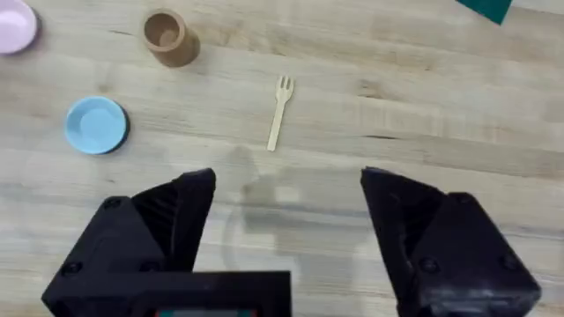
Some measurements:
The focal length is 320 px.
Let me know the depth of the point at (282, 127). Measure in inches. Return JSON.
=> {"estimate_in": 18.5}
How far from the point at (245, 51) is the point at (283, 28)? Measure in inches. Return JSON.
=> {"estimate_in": 2.7}
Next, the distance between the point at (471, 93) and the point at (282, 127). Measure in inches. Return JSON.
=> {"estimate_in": 11.9}
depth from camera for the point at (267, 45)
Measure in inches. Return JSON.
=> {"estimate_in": 18.8}
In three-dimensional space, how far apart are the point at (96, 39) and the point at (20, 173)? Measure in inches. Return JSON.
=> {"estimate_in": 8.3}
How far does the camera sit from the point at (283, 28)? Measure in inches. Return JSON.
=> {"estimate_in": 19.0}
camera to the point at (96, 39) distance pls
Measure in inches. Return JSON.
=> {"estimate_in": 18.0}
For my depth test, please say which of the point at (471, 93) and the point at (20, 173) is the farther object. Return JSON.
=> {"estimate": "point at (471, 93)"}
